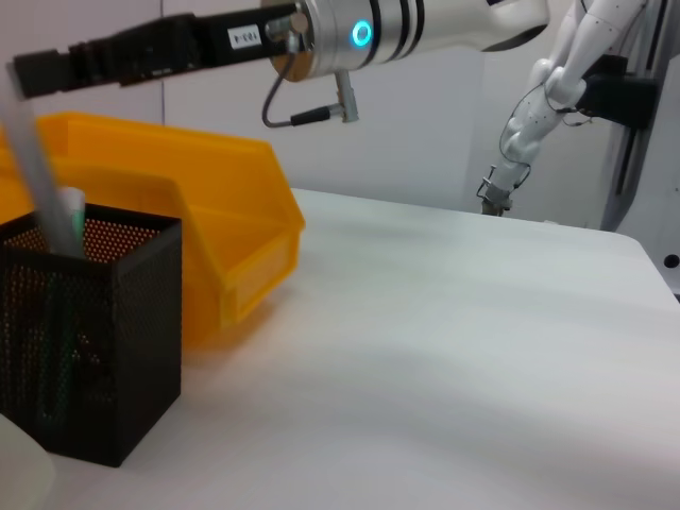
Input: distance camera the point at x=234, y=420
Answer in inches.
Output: About 14.4 inches.
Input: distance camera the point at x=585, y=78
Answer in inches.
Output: About 71.7 inches.
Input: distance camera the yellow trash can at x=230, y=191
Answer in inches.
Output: About 20.1 inches.
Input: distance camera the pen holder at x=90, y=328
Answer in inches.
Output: About 11.6 inches.
